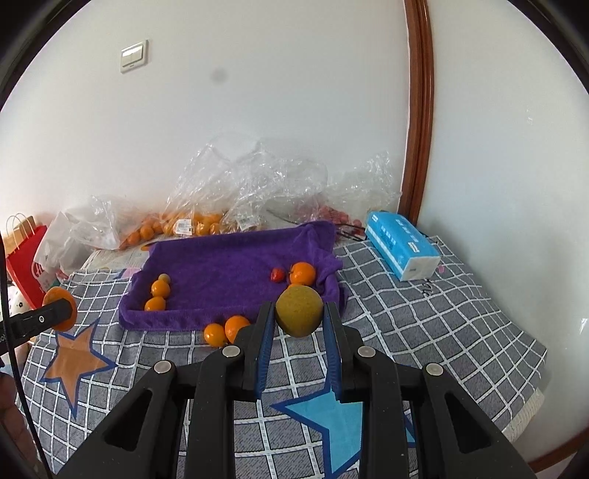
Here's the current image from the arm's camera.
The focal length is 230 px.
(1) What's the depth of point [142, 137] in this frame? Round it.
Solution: roughly 44 cm
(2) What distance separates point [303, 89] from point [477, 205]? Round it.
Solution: roughly 51 cm
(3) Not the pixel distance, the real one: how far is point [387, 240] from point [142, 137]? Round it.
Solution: roughly 65 cm
